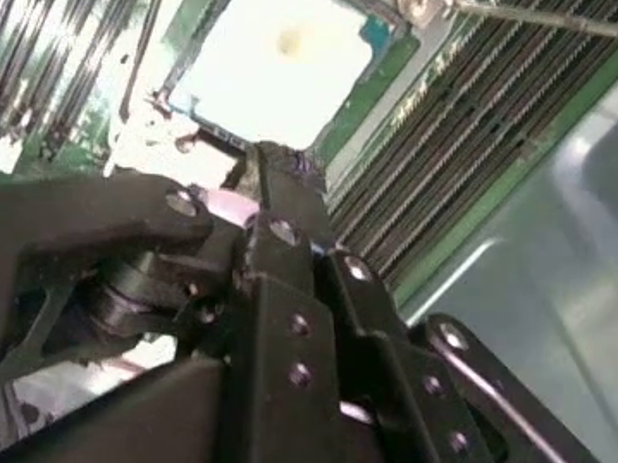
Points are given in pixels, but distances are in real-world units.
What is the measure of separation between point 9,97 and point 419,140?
12.7 centimetres

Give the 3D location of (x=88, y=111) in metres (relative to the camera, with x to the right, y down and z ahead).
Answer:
(-0.068, -0.037, 0.205)

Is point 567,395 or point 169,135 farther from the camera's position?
point 169,135

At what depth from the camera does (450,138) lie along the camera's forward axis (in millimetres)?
220

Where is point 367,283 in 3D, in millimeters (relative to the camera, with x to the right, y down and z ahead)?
(10, 9, 127)

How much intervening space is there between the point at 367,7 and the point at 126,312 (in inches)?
4.82

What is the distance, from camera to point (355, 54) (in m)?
0.20

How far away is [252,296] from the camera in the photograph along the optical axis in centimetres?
9.5

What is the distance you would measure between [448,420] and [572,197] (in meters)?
0.14

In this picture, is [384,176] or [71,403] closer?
[384,176]

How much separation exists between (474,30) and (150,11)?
0.09m

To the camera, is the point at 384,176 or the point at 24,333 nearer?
the point at 24,333

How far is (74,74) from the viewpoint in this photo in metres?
0.20

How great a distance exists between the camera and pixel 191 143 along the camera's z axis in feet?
0.69

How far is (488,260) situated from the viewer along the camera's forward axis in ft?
0.77

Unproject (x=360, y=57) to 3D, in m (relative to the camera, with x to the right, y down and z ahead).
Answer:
(0.014, -0.049, 0.196)

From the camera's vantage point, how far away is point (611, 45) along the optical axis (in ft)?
0.69

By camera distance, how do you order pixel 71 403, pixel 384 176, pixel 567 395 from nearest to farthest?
pixel 567 395 → pixel 384 176 → pixel 71 403

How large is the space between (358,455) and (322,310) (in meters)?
0.02

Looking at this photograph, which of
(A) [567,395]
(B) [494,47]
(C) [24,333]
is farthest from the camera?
(B) [494,47]

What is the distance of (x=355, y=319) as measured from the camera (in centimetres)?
11.2

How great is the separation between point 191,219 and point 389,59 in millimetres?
113

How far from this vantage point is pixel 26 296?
92 mm
